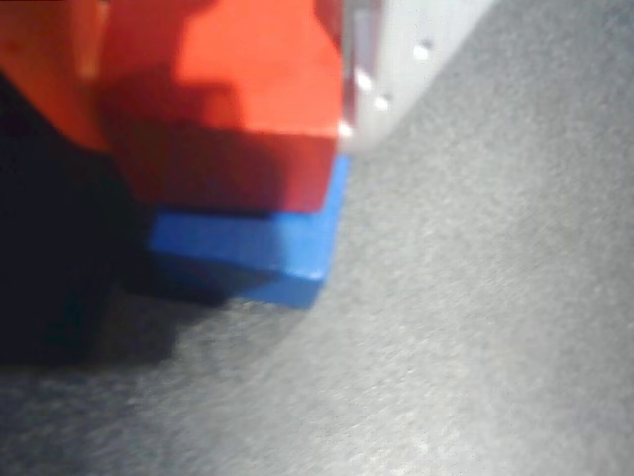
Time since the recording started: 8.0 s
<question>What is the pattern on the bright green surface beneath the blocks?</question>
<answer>The surface is grey, with a speckled look</answer>
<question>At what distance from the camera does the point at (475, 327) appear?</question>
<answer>Around 114 mm.</answer>
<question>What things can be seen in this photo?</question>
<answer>A red block, a blue block, an orange part, a pale metallic piece with holes, and a speckled grey surface.</answer>
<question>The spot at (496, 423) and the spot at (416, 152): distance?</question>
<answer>Around 52 mm.</answer>
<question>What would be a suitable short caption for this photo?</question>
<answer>Red block above a blue block</answer>
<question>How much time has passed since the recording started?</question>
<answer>8.0 s</answer>
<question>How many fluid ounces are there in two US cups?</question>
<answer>Two US cups equal 16 US fluid ounces.</answer>
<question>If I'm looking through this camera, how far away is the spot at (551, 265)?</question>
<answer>Around 120 mm.</answer>
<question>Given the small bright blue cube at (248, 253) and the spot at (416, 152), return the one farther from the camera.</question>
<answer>The spot at (416, 152).</answer>
